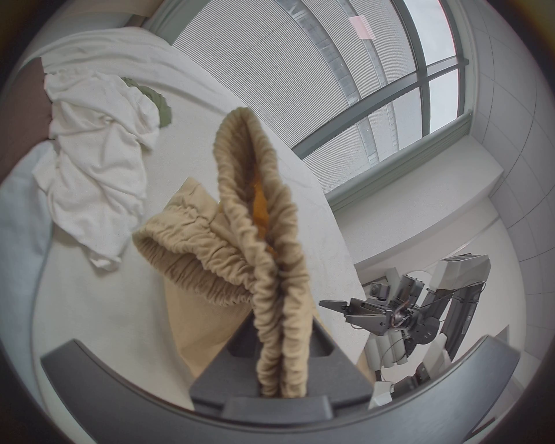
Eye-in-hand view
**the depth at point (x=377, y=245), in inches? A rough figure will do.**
63

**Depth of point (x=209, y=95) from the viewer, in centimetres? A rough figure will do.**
43

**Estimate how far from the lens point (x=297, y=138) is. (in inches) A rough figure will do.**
51

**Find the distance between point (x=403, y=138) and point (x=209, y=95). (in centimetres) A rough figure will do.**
194

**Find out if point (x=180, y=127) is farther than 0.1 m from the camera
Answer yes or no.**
yes

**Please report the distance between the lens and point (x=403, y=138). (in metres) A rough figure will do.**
1.24

